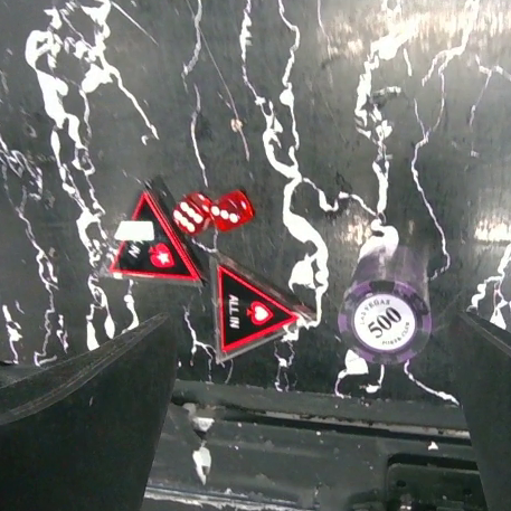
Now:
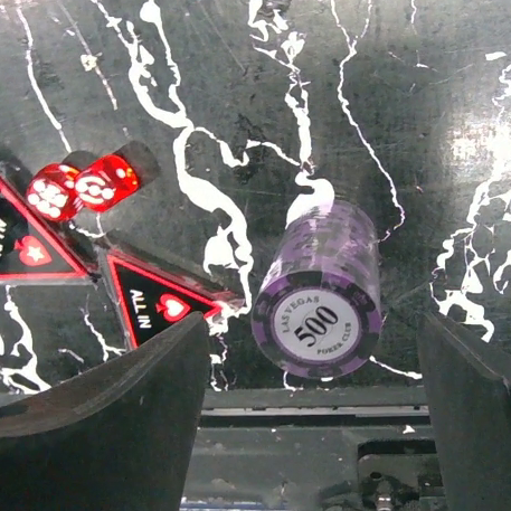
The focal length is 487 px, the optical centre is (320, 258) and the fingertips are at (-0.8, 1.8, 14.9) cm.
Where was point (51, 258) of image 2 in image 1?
[175, 263]
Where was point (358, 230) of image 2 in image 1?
[415, 265]
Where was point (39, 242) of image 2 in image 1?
[169, 249]
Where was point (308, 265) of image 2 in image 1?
[383, 278]
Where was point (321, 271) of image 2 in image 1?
[394, 281]
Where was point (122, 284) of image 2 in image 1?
[224, 289]
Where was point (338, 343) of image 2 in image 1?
[398, 338]
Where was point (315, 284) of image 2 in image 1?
[389, 291]
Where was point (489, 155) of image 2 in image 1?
out of view
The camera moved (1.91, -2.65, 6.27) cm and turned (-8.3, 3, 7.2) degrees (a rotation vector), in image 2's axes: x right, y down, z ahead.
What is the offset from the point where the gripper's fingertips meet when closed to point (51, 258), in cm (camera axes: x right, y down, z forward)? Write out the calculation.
In image 1: (175, 263)
Lens distortion: small
Corrected for the turn = (175, 263) rotated by (8.3, -3, -7.2) degrees = (143, 212)
Shift in x = 143 − 51 = 92 px
Pixels from centre = 143 − 320 = -177 px
Depth = (focal length × move right − pixels from centre × move ahead) / shift = (487 × 1.91 − (-177) × 6.27) / 92 = (930.17 − (-1109.79)) / 92 = 2039.96 / 92 = 22.2 cm
Right of the camera = (x − centre x) × depth / focal length = (51 − 320) × 22.2 / 487 = -12.3 cm
Down from the camera = (y − centre y) × depth / focal length = (258 − 258) × 22.2 / 487 = 0.0 cm
Offset = (right, down, depth) − fingertips = (-12.3, 0.0, 22.2) − (-0.8, 1.8, 14.9) = (-11.5, -1.8, 7.3) cm
Between the fingers? no
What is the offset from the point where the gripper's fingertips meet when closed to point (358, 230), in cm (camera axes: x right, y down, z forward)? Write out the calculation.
In image 1: (415, 265)
Lens distortion: small
Corrected for the turn = (415, 265) rotated by (8.3, -3, -7.2) degrees = (385, 184)
Shift in y = 184 − 230 = -46 px
Pixels from centre = 184 − 258 = -74 px
Depth = (focal length × move down − pixels from centre × move ahead) / shift = (487 × (-2.65) − (-74) × 6.27) / (-46) = (-1290.55 − (-463.98)) / (-46) = -826.57 / (-46) = 18.0 cm
Right of the camera = (x − centre x) × depth / focal length = (358 − 320) × 18.0 / 487 = 1.4 cm
Down from the camera = (y − centre y) × depth / focal length = (230 − 258) × 18.0 / 487 = -1.0 cm
Offset = (right, down, depth) − fingertips = (1.4, -1.0, 18.0) − (-0.8, 1.8, 14.9) = (2.2, -2.8, 3.1) cm
Between the fingers? no
